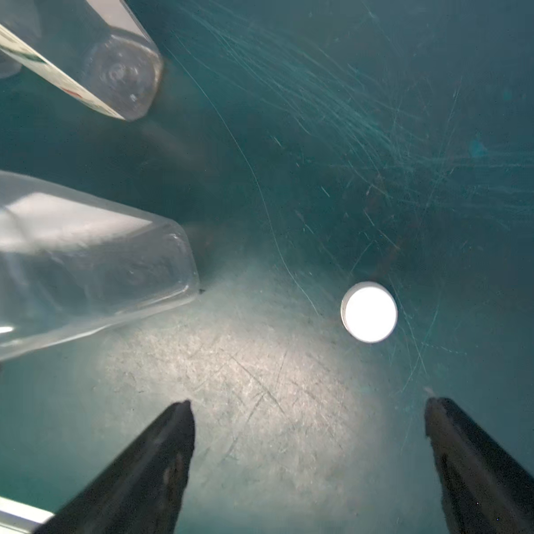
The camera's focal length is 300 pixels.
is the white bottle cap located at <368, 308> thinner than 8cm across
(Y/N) Y
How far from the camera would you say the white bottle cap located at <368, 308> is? 22cm
